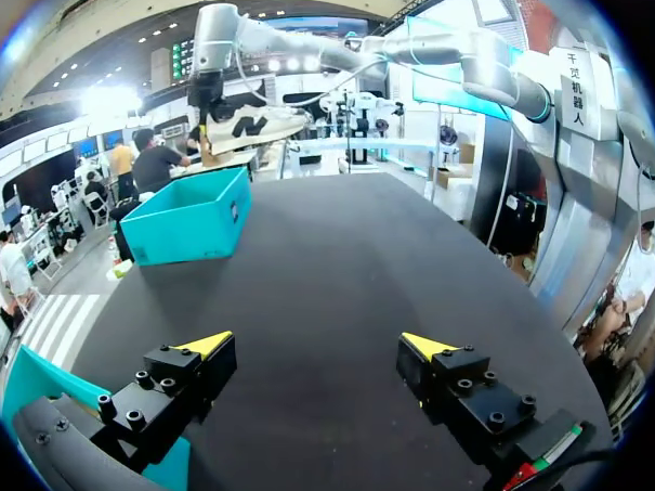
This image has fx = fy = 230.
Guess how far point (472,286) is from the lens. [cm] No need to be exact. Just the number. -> 39
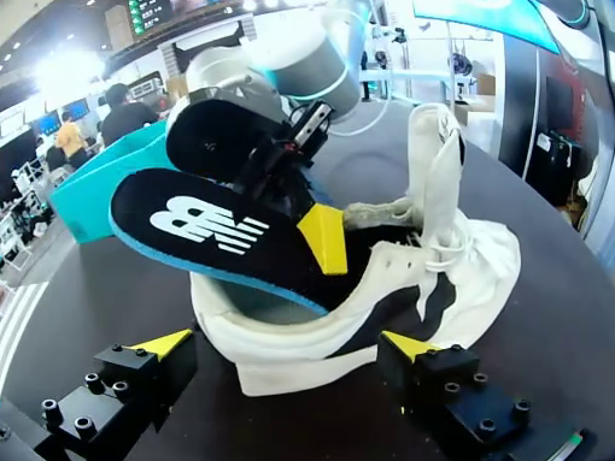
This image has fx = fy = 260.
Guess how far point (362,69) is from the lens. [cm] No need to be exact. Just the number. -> 264
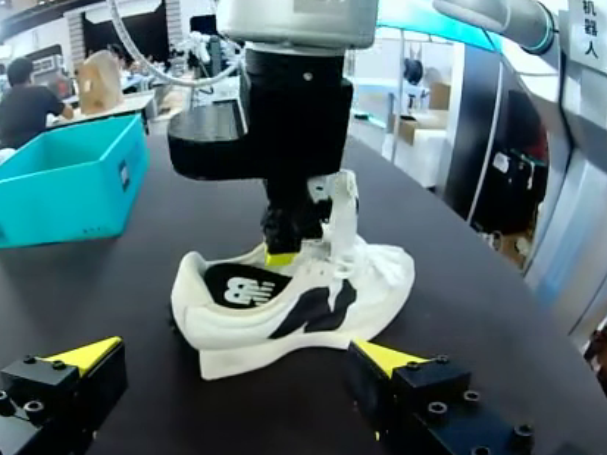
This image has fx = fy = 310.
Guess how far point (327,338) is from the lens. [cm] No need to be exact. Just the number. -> 30
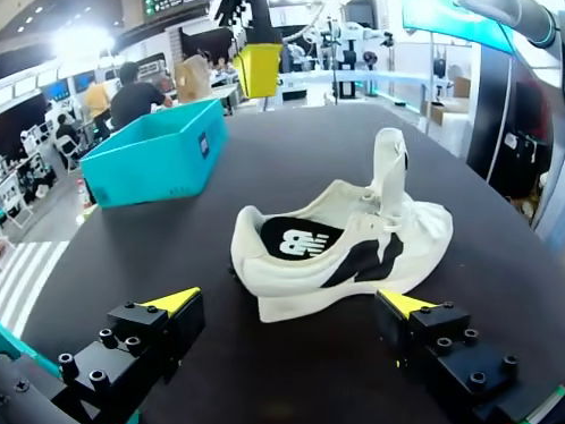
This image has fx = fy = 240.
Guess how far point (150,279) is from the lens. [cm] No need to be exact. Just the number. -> 31
